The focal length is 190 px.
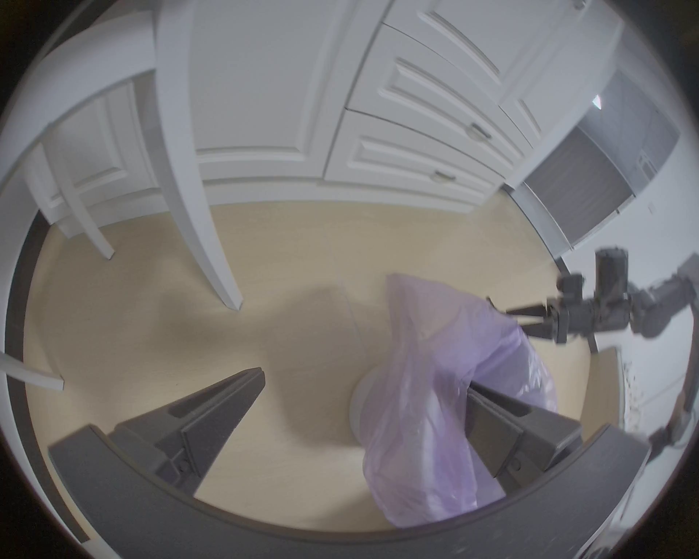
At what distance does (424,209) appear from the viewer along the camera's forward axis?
0.698 metres

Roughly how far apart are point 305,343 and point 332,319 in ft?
0.231

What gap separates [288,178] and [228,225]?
18.0cm

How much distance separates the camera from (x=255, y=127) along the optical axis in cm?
27.2

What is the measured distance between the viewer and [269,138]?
30.3 cm

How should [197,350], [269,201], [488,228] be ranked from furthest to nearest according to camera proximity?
[488,228], [269,201], [197,350]

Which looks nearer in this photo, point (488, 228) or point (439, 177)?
point (439, 177)

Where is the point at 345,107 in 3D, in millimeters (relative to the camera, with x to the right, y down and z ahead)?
(-8, -338, 291)

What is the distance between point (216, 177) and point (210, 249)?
0.287m

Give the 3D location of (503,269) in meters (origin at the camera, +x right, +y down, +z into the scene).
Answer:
(0.723, -0.049, 0.732)

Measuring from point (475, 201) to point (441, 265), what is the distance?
18.36 inches

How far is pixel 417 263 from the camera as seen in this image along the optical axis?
1.740 feet

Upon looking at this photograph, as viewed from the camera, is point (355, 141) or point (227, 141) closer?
point (227, 141)

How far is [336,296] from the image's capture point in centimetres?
39.7

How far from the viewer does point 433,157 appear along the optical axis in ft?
1.509

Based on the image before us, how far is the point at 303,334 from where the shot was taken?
0.337 meters

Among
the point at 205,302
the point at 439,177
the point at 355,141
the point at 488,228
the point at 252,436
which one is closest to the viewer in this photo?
the point at 252,436

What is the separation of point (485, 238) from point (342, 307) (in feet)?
2.761

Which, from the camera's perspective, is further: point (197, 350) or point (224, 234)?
point (224, 234)

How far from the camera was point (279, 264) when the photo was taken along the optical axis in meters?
0.388

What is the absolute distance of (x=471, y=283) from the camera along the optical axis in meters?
0.579

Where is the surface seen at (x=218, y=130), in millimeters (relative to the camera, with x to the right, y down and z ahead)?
(-241, -275, 245)

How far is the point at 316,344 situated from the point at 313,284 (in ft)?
0.406
